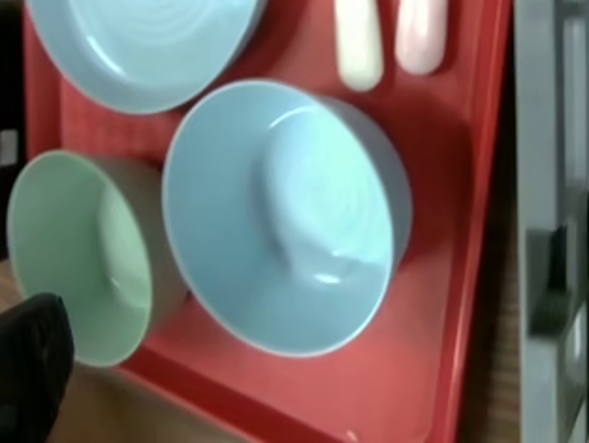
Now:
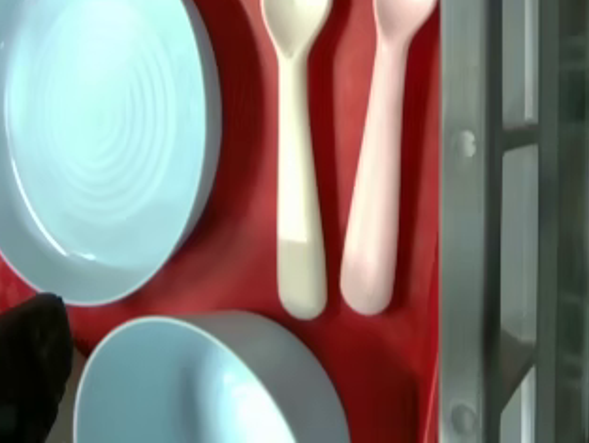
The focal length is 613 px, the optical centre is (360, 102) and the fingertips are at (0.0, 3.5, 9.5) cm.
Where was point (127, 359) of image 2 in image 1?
[216, 125]
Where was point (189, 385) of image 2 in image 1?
[262, 158]
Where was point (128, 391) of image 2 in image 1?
[212, 162]
